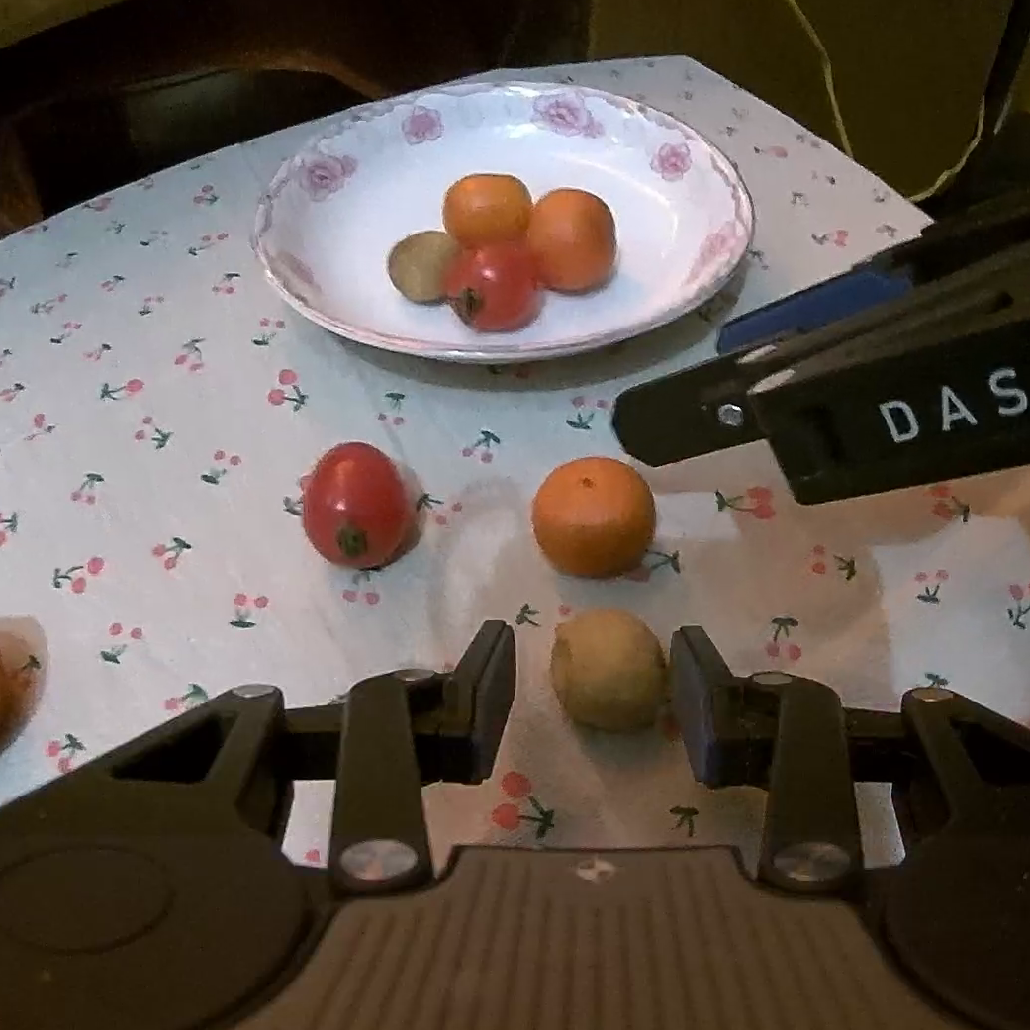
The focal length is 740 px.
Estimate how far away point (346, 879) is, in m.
0.06
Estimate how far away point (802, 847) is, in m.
0.06
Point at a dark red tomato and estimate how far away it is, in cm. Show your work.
Location: (353, 495)
Edges: (357, 442), (357, 568)
Span in pixels = 568 - 442 = 126 px
Real span ≈ 2.9 cm
Distance = focal length * real span / span in pixels = 740 * 2.9 / 126 = 17.0 cm
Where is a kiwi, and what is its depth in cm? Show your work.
Location: (420, 263)
Edges: (408, 299), (432, 230)
Span in pixels = sqrt((432 - 408)^2 + (299 - 230)^2) = 73 px
Real span ≈ 2.2 cm
Distance = focal length * real span / span in pixels = 740 * 2.2 / 73 = 22.3 cm
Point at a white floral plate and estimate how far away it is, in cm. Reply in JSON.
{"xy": [376, 173], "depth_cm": 25.3}
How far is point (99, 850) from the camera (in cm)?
5.1
